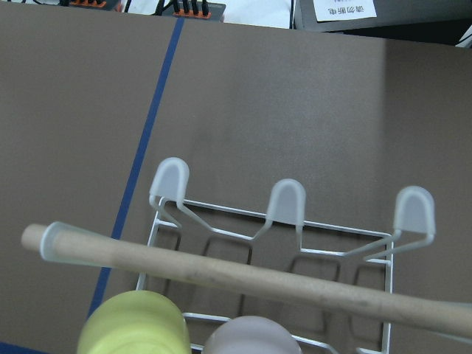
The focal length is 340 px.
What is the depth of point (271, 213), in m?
0.188
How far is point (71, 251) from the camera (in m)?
0.171
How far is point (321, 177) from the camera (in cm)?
35.5
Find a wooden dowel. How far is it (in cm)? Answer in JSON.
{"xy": [436, 316], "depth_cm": 15.0}
